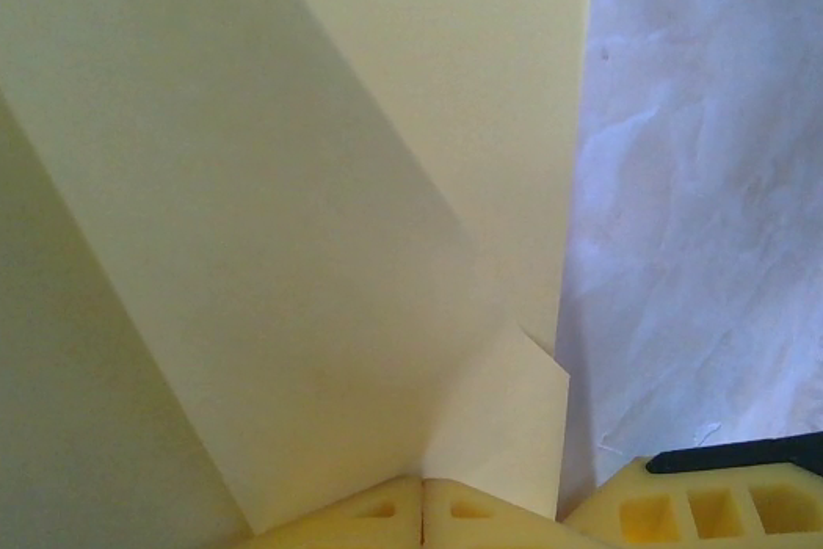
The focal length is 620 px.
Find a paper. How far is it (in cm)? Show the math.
Pixel: (308, 294)
Edges: (115, 286), (390, 126)
Apparent span = √((390 - 115)² + (286 - 126)²) = 318 px
Real span ≈ 3.4 cm
Depth = focal length · real span / apparent span = 620 · 3.4 / 318 = 6.6 cm
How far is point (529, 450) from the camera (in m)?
0.111
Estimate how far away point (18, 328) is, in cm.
5.3
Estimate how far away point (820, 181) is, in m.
0.173
